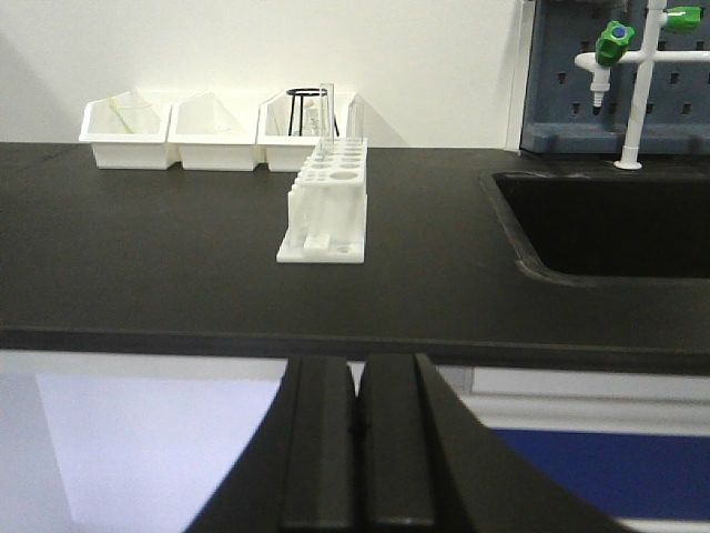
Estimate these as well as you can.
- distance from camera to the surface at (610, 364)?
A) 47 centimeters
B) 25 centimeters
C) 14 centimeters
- A)
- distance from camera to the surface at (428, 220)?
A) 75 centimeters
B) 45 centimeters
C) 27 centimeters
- A)
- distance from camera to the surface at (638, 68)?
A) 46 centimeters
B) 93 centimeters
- B)
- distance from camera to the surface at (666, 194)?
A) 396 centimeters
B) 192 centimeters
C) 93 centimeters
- C)
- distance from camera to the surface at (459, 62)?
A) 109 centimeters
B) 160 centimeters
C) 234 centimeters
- A)
